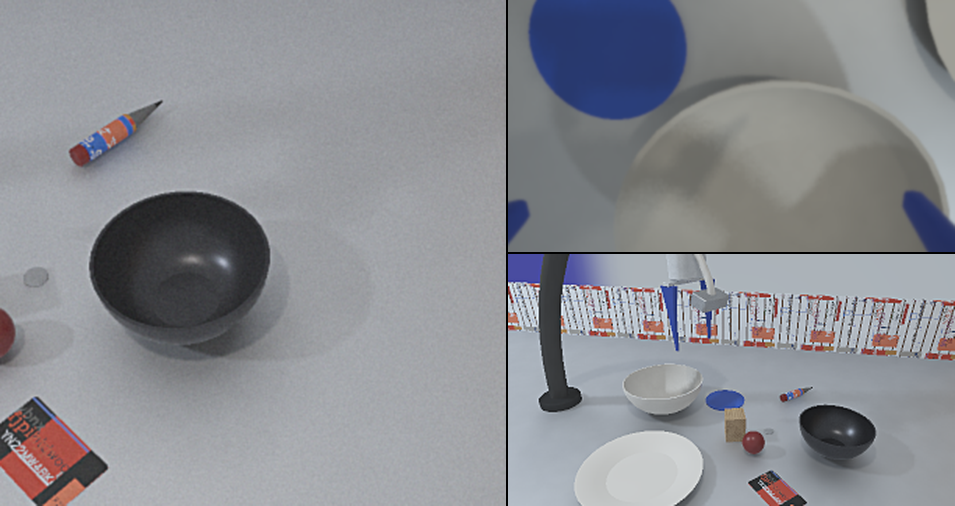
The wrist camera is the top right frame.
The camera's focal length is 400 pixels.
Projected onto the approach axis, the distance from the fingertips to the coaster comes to 16 cm.
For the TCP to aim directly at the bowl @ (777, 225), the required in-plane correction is 3 cm right and 12 cm down.
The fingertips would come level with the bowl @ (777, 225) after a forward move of 16 cm.
